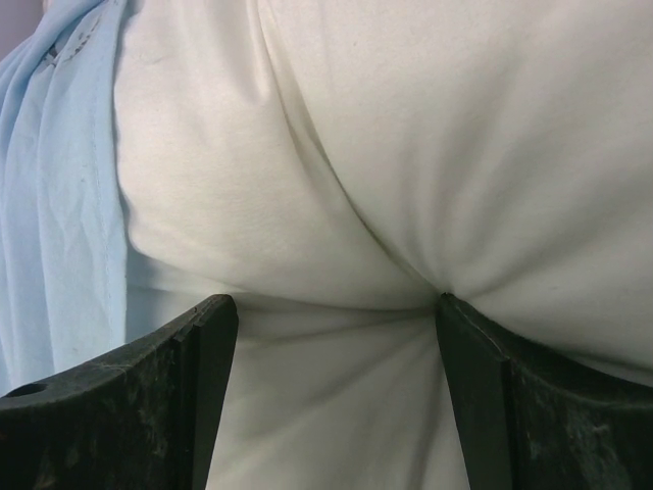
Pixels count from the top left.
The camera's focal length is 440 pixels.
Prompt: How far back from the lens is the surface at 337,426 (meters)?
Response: About 0.132 meters from the camera.

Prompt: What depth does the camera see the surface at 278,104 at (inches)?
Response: Maybe 4.4 inches.

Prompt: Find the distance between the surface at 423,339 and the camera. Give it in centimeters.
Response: The surface at 423,339 sits about 13.1 centimeters away.

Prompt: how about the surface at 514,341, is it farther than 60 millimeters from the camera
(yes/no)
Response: yes

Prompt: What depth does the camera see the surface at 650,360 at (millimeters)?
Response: Depth: 79 millimeters.

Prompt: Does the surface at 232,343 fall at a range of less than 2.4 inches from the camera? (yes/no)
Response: no

